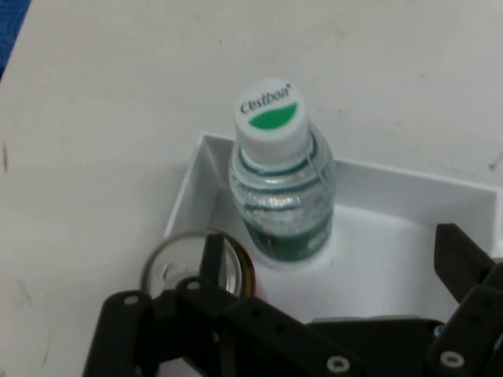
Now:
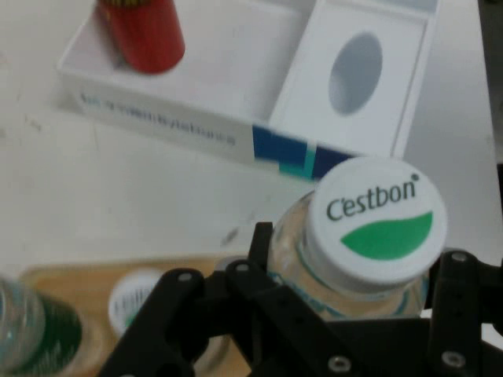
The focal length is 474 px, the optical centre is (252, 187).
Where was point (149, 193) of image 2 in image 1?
out of view
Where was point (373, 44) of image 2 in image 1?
out of view
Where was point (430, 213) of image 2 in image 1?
moved
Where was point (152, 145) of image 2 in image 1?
out of view
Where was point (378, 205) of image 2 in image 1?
moved
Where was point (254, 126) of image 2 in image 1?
out of view
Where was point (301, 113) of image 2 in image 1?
out of view
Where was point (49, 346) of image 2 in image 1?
out of view
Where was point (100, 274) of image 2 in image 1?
out of view
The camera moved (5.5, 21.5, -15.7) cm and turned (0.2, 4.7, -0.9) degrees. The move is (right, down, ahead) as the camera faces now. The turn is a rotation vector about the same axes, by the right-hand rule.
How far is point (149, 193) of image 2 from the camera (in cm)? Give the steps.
Same point in image 1: out of view, so can't triangulate
Depth by eye ≈ 43.7 cm
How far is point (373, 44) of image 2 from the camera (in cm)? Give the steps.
Same point in image 1: out of view, so can't triangulate
Depth by eye ≈ 41.5 cm
